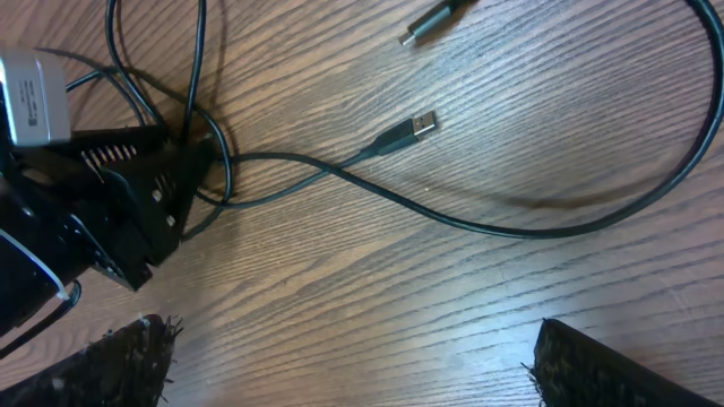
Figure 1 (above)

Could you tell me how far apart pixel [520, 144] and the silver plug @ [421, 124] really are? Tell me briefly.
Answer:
approx 5.6 cm
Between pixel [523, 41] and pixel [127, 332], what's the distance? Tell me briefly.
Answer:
Looks like 20.6 cm.
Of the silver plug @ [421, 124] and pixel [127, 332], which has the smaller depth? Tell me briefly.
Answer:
Should be pixel [127, 332].
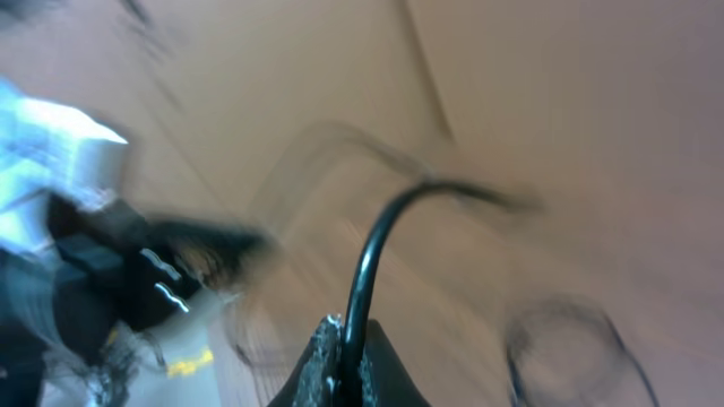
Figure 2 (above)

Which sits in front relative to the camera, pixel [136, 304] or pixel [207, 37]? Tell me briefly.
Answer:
pixel [136, 304]
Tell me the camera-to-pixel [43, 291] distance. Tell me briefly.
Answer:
Somewhere near 17.8 cm.
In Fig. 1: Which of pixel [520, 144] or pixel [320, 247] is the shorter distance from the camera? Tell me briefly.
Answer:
Looks like pixel [520, 144].
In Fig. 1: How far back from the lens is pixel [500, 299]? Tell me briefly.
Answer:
22.2 cm or so.
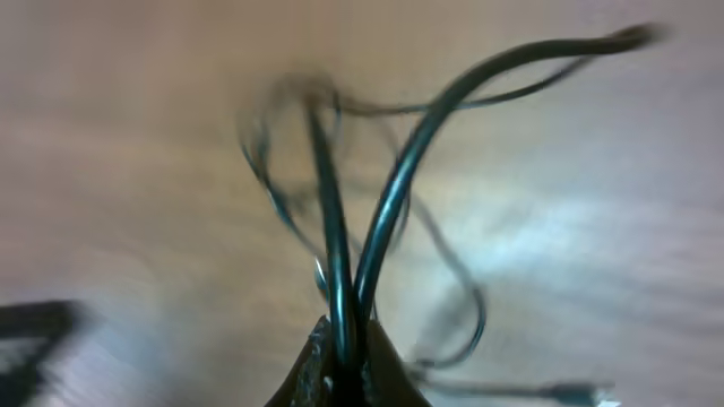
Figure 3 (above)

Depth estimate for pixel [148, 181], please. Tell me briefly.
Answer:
About 49.6 cm from the camera.
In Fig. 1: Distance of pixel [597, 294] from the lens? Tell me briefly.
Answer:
Around 20.2 cm.
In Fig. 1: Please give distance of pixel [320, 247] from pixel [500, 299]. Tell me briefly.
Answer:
Estimated: 12.2 cm.
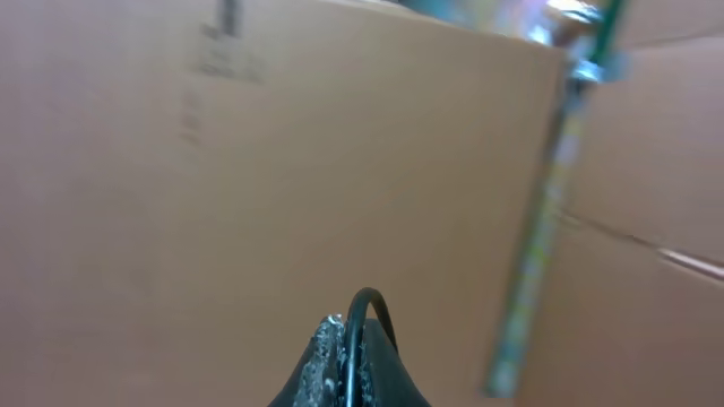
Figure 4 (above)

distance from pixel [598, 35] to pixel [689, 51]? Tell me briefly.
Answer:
Best guess: 15.0 cm.
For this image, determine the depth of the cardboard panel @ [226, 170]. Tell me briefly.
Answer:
That's 56.4 cm.
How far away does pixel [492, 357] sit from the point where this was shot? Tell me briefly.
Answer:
Estimated at 78.6 cm.
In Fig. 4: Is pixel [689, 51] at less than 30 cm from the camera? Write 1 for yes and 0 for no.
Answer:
0
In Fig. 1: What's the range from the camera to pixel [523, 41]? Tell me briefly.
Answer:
18.8 cm or so.
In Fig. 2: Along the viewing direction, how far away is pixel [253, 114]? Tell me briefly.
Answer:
The camera is 82.5 cm from pixel [253, 114].
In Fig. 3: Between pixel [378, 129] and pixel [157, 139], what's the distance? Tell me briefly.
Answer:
It comes to 32.2 cm.
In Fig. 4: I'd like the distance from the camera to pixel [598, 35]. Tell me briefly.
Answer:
The camera is 65.6 cm from pixel [598, 35].
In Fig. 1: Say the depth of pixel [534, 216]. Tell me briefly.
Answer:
The camera is 20.5 cm from pixel [534, 216].
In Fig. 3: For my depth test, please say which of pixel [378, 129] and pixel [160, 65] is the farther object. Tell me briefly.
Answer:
Pixel [160, 65] is further.
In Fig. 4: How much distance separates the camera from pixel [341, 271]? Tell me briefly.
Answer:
It's 65.2 cm away.
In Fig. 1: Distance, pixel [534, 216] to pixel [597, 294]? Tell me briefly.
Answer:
My estimate is 5.5 cm.
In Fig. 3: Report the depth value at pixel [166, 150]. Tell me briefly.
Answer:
Estimated at 49.3 cm.
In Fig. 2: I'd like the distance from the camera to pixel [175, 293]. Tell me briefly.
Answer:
It's about 20.6 cm away.
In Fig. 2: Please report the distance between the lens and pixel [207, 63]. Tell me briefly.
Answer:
Looks like 75.2 cm.
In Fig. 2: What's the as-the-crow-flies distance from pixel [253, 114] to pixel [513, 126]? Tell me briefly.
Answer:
About 57.7 cm, straight-line.
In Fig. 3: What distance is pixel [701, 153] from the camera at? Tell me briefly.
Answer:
Looks like 27.9 cm.
